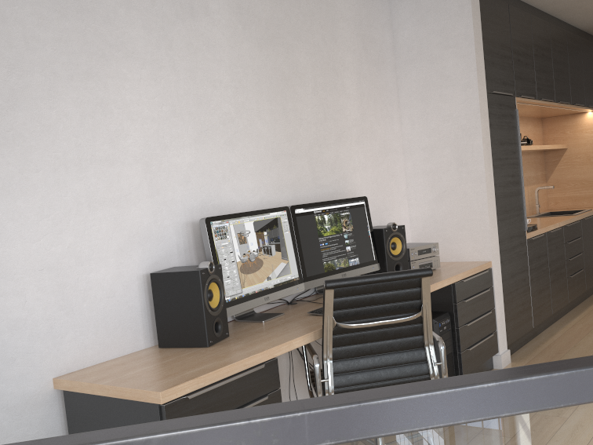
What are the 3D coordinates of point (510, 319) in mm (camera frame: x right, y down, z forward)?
(1533, 692, 4940)

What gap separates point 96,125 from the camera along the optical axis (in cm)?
289

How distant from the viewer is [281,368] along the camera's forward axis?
377 centimetres

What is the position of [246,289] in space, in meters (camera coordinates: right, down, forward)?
(-0.24, 0.32, 3.30)

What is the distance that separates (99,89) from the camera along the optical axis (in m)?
2.90

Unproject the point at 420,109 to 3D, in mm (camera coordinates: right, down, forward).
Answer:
(874, -798, 4915)

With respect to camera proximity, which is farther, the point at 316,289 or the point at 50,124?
the point at 316,289

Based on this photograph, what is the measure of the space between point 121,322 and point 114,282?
0.58 feet

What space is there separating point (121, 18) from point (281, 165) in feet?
3.98

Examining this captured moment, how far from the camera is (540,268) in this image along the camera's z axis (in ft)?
18.2

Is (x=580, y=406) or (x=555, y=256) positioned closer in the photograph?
(x=580, y=406)

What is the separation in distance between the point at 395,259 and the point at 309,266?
755mm

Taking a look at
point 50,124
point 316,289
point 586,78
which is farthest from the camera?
point 586,78

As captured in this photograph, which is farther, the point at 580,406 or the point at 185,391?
the point at 185,391

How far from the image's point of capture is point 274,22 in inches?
153

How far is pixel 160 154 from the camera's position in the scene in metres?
3.15

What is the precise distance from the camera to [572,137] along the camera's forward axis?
7.52 m

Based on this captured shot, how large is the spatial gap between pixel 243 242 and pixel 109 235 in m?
0.68

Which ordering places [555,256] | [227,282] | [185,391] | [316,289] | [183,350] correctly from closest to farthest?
[185,391]
[183,350]
[227,282]
[316,289]
[555,256]

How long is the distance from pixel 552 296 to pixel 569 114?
8.63 feet

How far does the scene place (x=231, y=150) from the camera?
354 centimetres

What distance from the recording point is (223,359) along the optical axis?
8.78 ft

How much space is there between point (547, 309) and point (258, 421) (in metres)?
5.24
